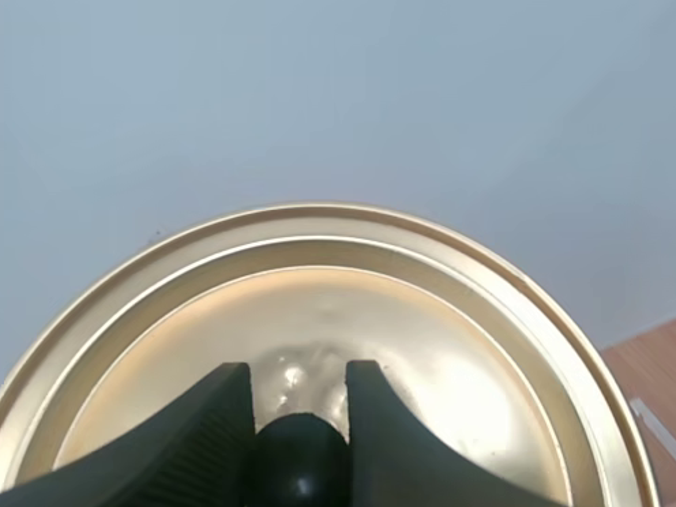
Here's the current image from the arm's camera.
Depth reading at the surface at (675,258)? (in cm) 43.9cm
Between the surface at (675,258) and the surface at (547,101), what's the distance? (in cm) 24.3cm
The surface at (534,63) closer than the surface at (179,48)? No
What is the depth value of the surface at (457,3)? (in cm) 24.1cm
